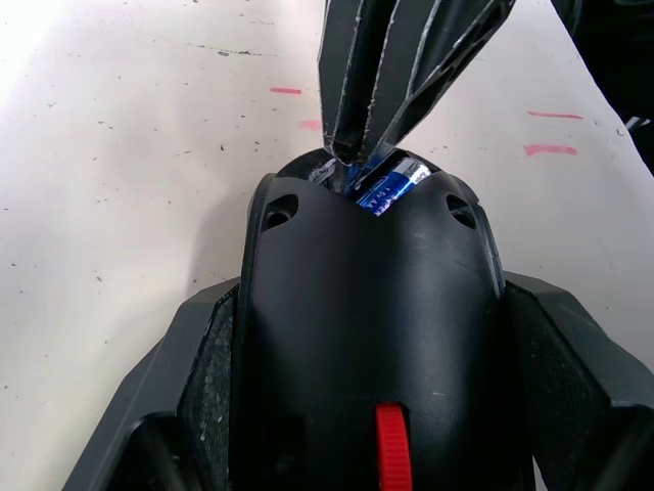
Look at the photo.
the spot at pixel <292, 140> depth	13.6 centimeters.
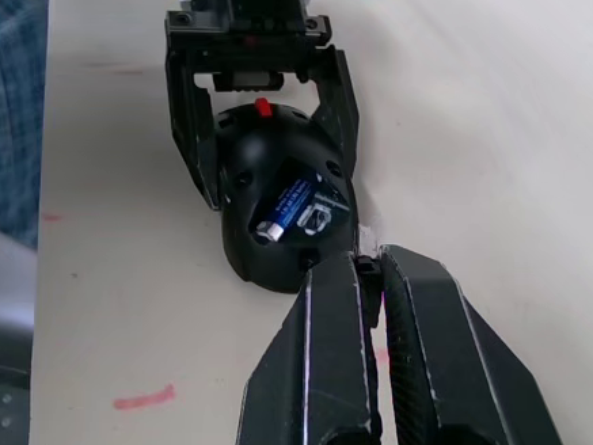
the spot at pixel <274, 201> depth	22.1 centimeters.
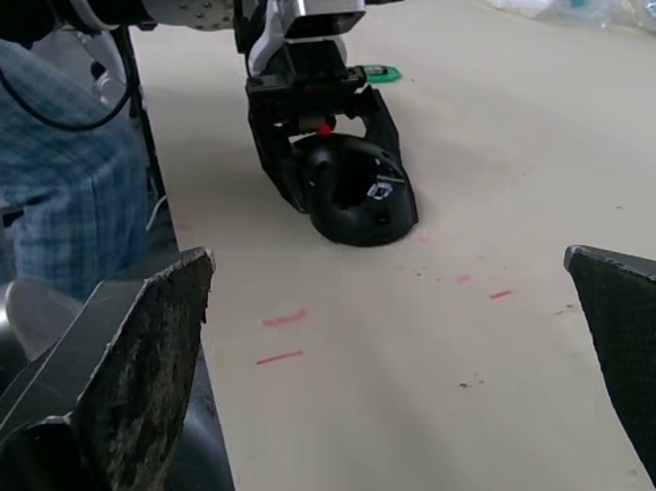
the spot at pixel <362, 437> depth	18.3 centimeters.
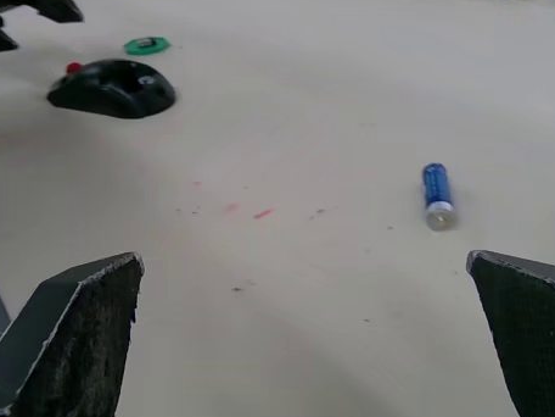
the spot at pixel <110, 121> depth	39.1 centimeters.
